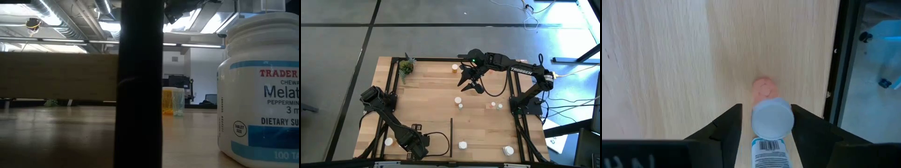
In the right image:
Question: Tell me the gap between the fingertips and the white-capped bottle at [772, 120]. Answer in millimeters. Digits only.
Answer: 17

